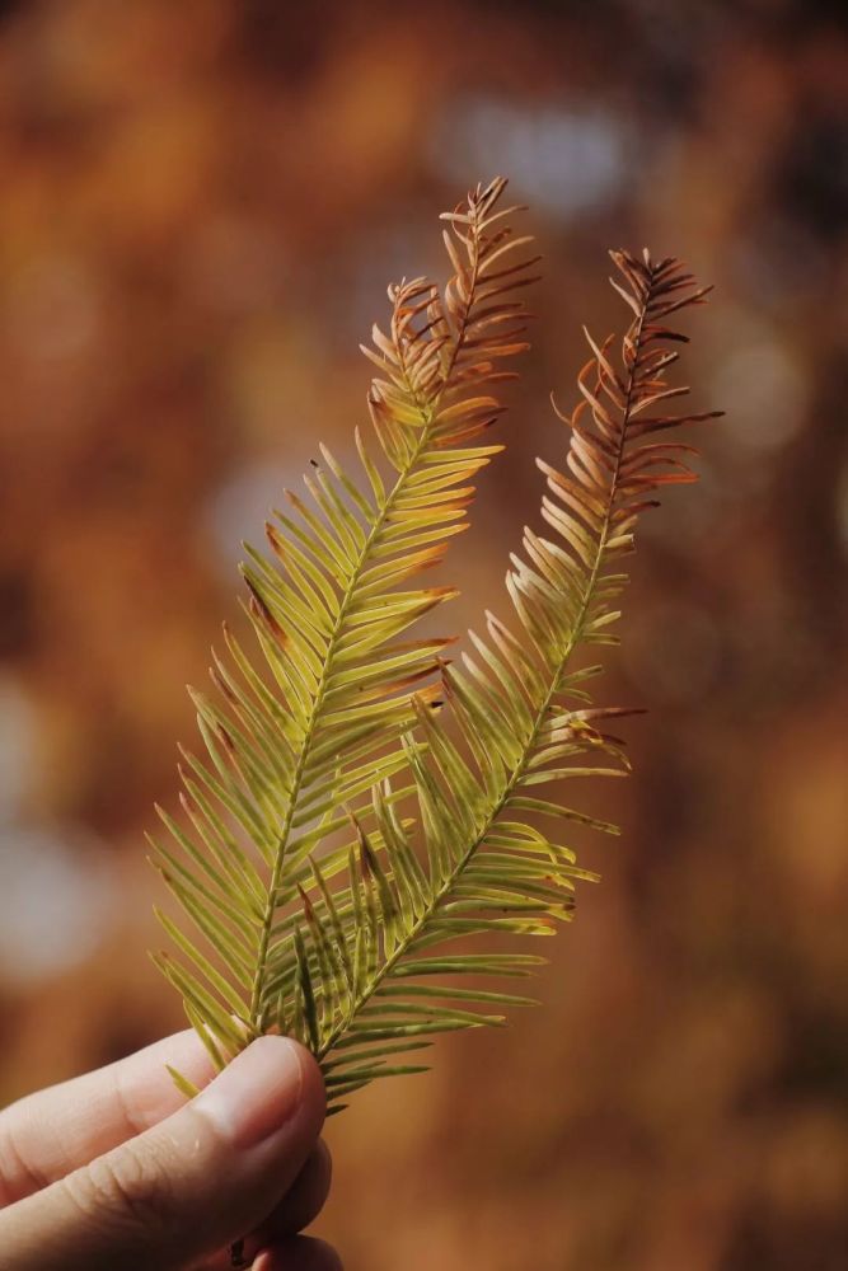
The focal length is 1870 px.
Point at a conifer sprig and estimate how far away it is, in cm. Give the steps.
Pixel: (379, 695)
Edges: (335, 1108), (614, 257)
Apparent size = √((614 − 335)² + (1108 − 257)²) = 896 px
True size ≈ 10.5 cm
Depth = focal length × true size / apparent size = 1870 × 10.5 / 896 = 21.9 cm
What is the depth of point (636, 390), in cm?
20.6
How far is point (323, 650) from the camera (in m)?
0.218
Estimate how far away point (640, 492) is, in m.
0.206
